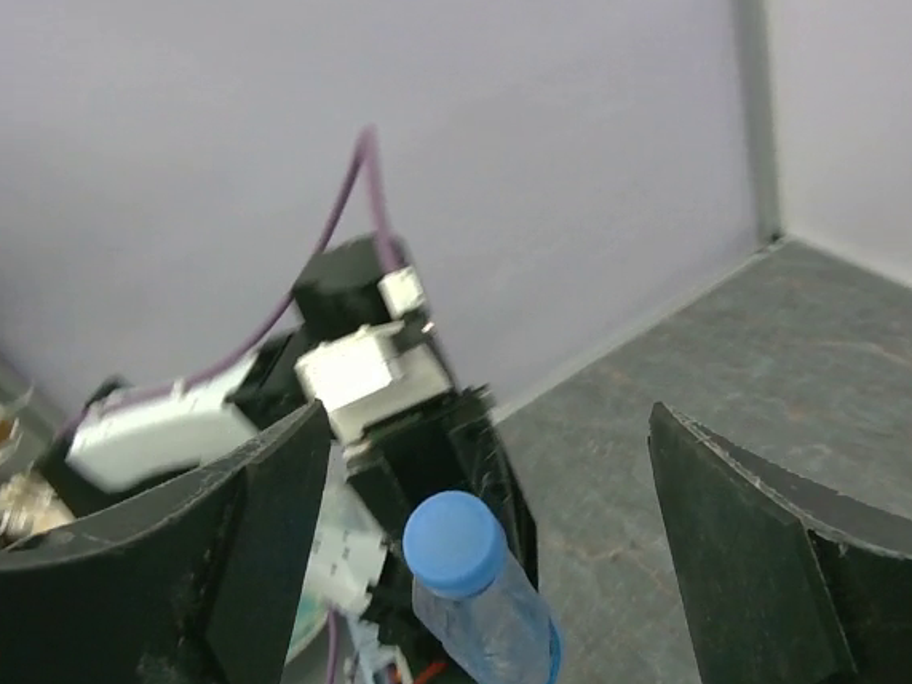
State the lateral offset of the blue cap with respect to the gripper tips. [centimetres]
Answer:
1.3cm left
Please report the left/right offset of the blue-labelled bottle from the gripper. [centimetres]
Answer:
0.6cm left
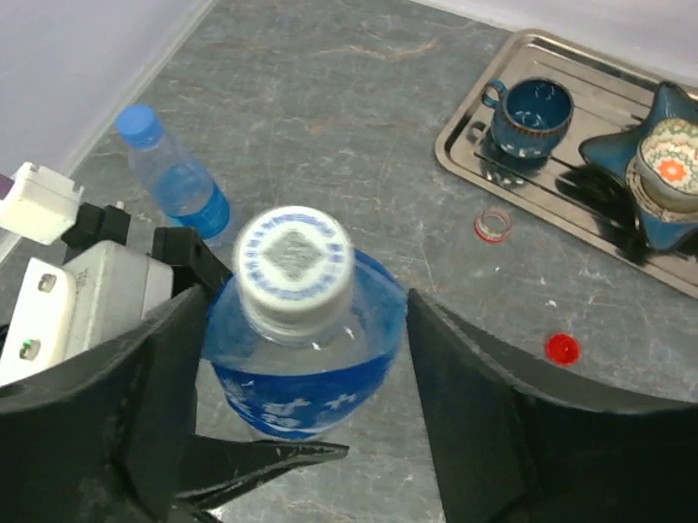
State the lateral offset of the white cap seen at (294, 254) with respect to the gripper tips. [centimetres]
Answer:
0.2cm left
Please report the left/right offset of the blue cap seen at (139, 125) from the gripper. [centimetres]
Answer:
13.2cm left
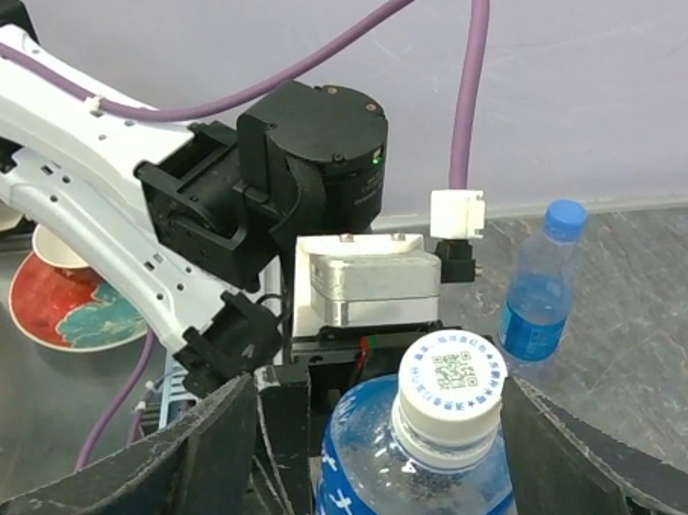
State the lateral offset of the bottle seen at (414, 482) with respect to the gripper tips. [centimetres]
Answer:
1.0cm right
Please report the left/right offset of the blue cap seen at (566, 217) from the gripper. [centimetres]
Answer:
15.0cm right
